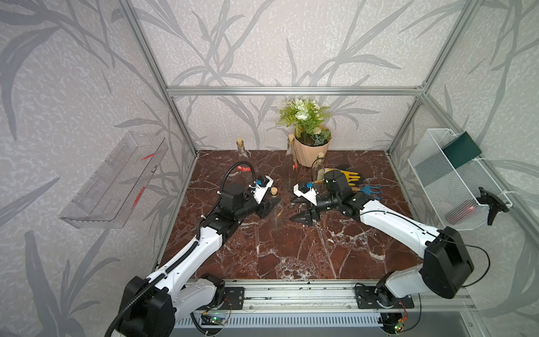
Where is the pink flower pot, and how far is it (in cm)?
(306, 155), 105.7 cm
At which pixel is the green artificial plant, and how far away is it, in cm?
(308, 117), 96.4 cm
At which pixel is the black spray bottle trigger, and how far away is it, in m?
(496, 204), 0.552 m
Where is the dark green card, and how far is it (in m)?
(461, 150), 0.739 m
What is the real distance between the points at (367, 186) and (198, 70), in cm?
98.1
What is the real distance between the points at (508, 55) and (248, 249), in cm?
110.1
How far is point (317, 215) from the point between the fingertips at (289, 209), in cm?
11.1
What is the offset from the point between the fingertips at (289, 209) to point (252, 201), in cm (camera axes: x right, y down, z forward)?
-12.4, -4.1, -5.9
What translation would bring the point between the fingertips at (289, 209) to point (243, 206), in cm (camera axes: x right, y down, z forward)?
-14.9, -2.7, -8.1
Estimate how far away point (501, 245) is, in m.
0.645
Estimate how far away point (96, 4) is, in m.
0.631
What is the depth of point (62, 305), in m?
0.532
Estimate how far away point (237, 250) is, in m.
0.864
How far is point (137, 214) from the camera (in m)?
0.811
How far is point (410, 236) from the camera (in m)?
0.473
